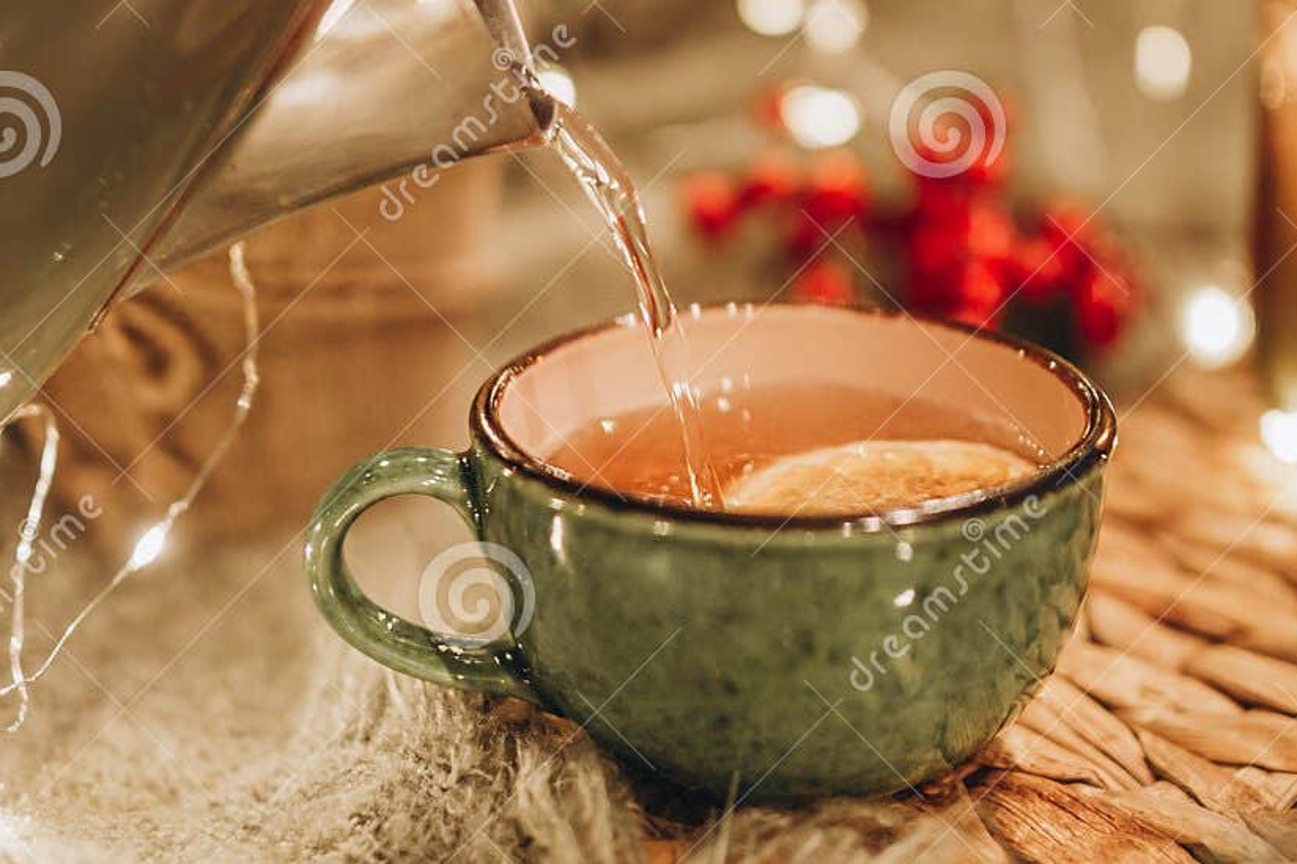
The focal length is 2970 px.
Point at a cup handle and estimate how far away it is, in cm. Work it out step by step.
Location: (369, 612)
Edge pixels: (354, 463), (458, 691)
Size in the image = sqrt((458 - 354)^2 + (691 - 463)^2) = 251 px
Physical size ≈ 4.2 cm
Depth = focal length * physical size / size in the image = 2970 * 4.2 / 251 = 49.7 cm
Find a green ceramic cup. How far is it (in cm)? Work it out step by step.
Location: (751, 594)
Edge pixels: (312, 570), (1086, 553)
Size in the image = sqrt((1086 - 312)^2 + (570 - 553)^2) = 774 px
Physical size ≈ 12.5 cm
Depth = focal length * physical size / size in the image = 2970 * 12.5 / 774 = 48.0 cm
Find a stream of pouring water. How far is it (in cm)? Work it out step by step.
Location: (646, 274)
Edge pixels: (565, 104), (720, 502)
Size in the image = sqrt((720 - 565)^2 + (502 - 104)^2) = 427 px
Physical size ≈ 7.2 cm
Depth = focal length * physical size / size in the image = 2970 * 7.2 / 427 = 50.1 cm
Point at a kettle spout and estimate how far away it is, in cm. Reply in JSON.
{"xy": [380, 77], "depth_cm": 47.4}
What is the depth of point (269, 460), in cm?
59.9
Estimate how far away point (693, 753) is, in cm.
48.3
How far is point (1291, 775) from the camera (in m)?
0.508
